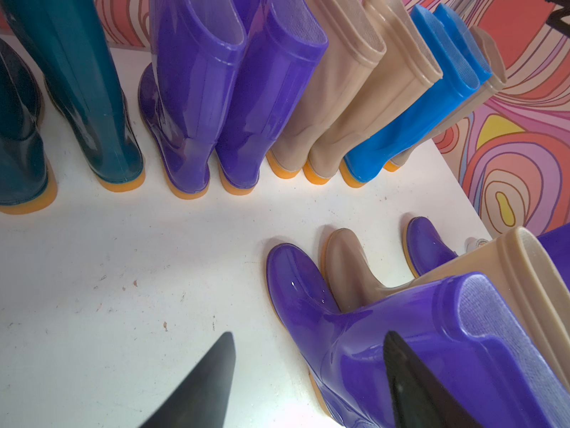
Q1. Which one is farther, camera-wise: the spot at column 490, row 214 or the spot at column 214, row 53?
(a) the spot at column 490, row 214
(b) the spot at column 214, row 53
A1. a

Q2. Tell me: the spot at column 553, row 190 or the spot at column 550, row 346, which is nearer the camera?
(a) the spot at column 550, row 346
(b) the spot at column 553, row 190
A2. a

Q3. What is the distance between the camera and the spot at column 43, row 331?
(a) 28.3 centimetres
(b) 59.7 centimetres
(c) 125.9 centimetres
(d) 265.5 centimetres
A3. a

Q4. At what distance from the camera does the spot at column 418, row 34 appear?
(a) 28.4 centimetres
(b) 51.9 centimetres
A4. a

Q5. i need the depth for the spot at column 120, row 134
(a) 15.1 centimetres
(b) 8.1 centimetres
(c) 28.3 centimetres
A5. c

